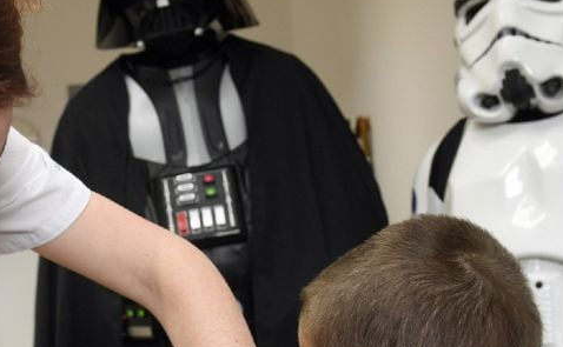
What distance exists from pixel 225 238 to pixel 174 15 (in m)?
0.53

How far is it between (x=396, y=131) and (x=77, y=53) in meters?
2.25

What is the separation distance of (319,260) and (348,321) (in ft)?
2.83

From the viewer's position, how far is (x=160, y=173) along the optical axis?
2.07m

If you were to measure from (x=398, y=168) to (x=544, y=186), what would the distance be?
96.2 inches

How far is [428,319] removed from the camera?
1066 mm

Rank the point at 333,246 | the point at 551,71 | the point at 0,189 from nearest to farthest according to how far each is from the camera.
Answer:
the point at 0,189 < the point at 551,71 < the point at 333,246

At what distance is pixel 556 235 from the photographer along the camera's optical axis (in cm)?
166

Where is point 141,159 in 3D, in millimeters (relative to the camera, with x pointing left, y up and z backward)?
(322, 33, -2078)

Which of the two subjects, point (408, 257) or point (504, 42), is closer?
point (408, 257)

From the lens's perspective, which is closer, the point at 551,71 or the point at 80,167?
the point at 551,71

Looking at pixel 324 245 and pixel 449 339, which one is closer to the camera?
pixel 449 339

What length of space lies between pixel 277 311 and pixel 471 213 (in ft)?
1.52

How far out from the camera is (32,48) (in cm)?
92

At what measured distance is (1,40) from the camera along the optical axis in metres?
0.75

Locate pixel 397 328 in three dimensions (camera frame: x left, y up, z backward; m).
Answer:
(-0.13, -0.18, -1.07)

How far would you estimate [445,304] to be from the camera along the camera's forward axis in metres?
1.08

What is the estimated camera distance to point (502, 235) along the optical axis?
5.59ft

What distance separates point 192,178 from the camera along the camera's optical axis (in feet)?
6.74

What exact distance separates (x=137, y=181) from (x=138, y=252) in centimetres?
97

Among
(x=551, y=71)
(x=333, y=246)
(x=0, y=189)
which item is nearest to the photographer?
(x=0, y=189)

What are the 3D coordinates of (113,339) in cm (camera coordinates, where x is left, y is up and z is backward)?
(37, -37, -196)

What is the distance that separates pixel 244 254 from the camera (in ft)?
6.75
